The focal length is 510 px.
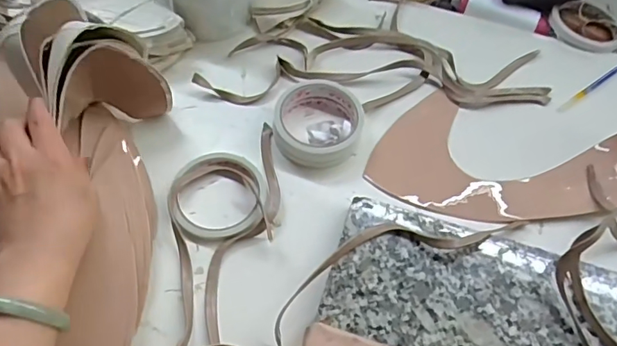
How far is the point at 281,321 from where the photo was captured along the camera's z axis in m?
0.417

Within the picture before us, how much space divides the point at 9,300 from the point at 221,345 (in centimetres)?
16.1

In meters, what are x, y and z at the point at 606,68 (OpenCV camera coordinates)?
(0.342, -0.120, 0.583)

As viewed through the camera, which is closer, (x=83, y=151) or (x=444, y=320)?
(x=444, y=320)

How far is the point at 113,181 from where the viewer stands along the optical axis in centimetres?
45.7

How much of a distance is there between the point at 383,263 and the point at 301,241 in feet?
0.260

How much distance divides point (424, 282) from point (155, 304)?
0.233m

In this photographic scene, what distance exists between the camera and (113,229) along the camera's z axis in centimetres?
43.3

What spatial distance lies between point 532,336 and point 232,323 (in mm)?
249

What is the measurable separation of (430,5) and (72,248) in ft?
1.672

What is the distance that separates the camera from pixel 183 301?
44.1cm

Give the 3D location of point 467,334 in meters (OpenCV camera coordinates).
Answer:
(0.129, 0.131, 0.412)

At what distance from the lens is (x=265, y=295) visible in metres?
0.445

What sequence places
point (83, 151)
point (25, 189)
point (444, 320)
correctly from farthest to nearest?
1. point (83, 151)
2. point (444, 320)
3. point (25, 189)

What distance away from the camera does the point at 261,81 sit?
565 millimetres

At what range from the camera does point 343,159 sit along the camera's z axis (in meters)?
0.524

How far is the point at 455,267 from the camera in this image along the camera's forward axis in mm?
441

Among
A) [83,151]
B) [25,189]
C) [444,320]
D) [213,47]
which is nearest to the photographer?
[25,189]

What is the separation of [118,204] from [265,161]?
146mm

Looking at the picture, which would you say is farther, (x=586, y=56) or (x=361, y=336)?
(x=586, y=56)

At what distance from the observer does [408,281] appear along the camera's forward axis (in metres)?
0.434

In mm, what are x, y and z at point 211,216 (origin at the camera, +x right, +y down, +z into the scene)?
(-94, 42, 489)

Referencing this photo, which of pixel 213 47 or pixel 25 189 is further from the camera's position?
pixel 213 47
